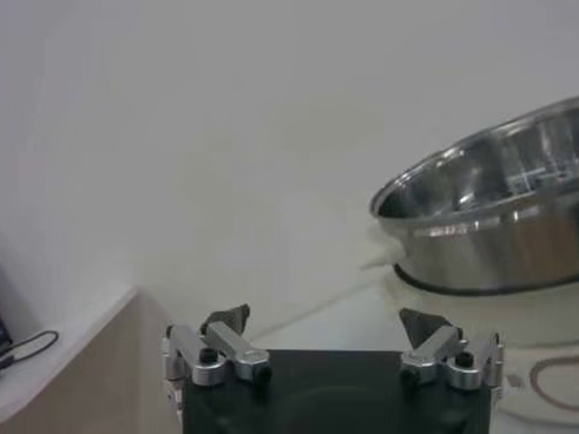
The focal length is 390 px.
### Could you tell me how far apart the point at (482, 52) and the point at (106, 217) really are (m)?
0.759 m

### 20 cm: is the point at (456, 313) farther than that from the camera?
Yes

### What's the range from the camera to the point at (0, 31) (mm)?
711 mm

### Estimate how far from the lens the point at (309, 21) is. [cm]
67.6 cm

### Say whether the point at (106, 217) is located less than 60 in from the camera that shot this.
Yes

